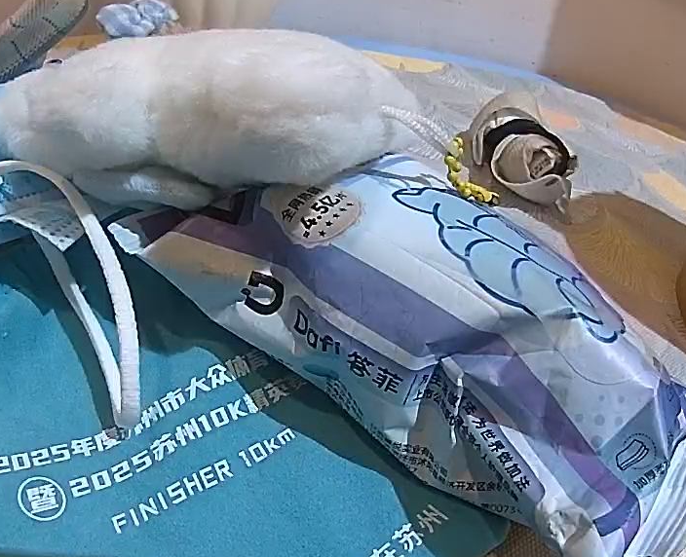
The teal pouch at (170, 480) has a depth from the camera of 4.4 in.
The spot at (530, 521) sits 3.6 in from the camera.
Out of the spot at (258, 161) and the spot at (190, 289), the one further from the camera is the spot at (190, 289).
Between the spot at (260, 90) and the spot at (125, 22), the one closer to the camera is the spot at (260, 90).
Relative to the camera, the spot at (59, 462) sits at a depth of 4.2 in.
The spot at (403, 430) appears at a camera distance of 4.5 in.
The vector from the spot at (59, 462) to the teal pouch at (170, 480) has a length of 0.9 in.
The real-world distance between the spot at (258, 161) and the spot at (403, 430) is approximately 2.2 in.
